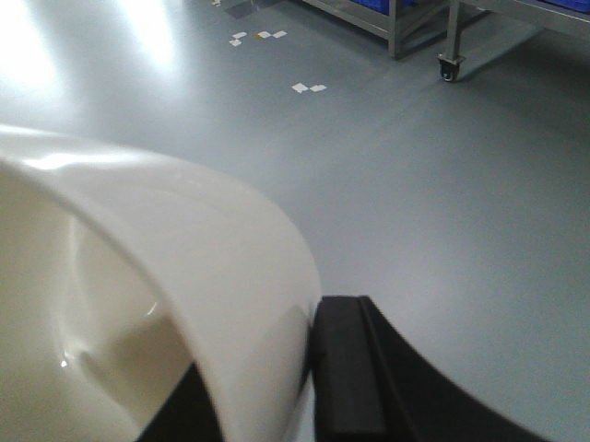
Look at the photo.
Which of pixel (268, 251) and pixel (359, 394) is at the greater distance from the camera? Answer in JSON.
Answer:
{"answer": "pixel (268, 251)"}
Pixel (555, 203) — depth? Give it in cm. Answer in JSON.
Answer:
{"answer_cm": 134}
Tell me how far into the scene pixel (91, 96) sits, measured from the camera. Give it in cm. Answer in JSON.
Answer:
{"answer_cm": 215}
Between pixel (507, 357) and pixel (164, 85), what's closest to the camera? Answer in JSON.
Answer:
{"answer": "pixel (507, 357)"}
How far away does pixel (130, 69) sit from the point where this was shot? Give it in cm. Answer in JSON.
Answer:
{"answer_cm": 227}
